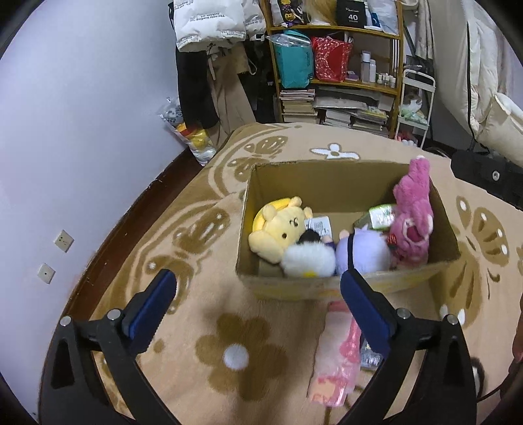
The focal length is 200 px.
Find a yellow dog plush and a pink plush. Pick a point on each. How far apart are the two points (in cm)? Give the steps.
Yellow dog plush: pixel (282, 229), depth ≈ 22.3 cm
Pink plush: pixel (411, 229), depth ≈ 16.8 cm
Offset across the image ≈ 13.5 cm
Depth offset = 22.3 − 16.8 = 5.5 cm
Total distance = √(offset across the image² + depth offset²) = √(13.5² + 5.5²) = 14.6 cm
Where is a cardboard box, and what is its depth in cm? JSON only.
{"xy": [340, 189], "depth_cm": 26.7}
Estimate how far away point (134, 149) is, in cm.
91.0
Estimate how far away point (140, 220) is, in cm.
104.4
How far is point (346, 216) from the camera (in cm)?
30.4
